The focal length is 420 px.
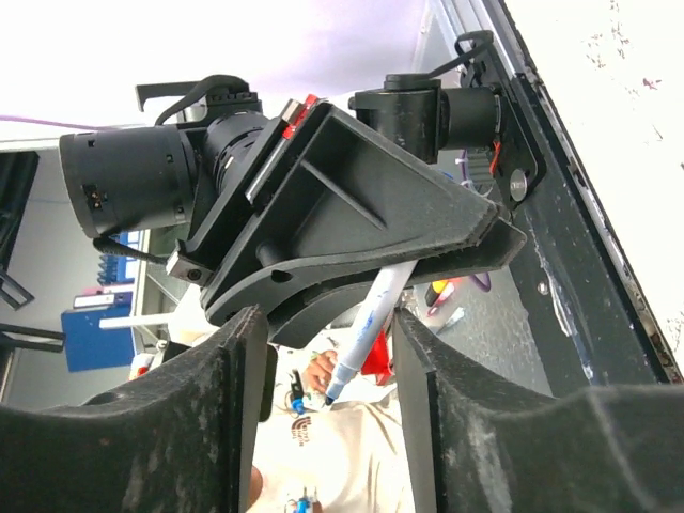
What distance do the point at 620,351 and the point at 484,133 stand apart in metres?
0.237

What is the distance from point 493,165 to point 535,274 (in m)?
0.127

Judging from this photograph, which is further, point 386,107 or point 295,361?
point 295,361

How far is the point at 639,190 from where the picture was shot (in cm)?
26.9

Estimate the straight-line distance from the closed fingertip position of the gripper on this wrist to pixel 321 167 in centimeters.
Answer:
5.5

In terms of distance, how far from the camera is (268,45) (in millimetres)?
637

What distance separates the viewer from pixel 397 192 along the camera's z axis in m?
0.136

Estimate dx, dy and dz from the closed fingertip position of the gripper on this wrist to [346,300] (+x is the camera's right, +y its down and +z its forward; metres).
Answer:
(0.006, -0.003, 0.023)

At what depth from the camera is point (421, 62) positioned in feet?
2.203

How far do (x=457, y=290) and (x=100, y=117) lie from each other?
64.4 cm

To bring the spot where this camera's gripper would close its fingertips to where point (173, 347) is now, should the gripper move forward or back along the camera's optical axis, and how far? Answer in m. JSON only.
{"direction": "forward", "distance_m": 0.053}

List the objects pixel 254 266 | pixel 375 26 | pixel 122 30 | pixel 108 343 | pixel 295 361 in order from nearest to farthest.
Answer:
pixel 254 266 < pixel 122 30 < pixel 375 26 < pixel 295 361 < pixel 108 343

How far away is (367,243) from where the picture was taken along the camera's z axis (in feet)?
0.455

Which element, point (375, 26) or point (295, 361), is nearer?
point (375, 26)

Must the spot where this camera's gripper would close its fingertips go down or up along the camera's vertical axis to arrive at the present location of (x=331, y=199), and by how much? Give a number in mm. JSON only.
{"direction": "up", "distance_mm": 42}

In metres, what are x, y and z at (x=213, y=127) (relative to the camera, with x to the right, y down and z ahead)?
(-0.080, -0.080, 0.252)

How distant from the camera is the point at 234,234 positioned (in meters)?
0.183

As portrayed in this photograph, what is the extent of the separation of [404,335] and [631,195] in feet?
0.817

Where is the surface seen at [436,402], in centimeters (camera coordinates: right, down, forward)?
(1.6, 2.4, 7.2)

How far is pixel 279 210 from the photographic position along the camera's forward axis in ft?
0.529

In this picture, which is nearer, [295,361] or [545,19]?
[545,19]

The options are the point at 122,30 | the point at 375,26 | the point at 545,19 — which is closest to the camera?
the point at 545,19

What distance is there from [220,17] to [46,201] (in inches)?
100.76

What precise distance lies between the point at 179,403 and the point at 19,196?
310.3 centimetres

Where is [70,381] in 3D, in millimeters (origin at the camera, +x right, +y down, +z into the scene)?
(-1500, 662, 2256)

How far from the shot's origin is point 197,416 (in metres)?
0.076

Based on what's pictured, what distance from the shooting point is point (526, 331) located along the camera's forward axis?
0.423 meters
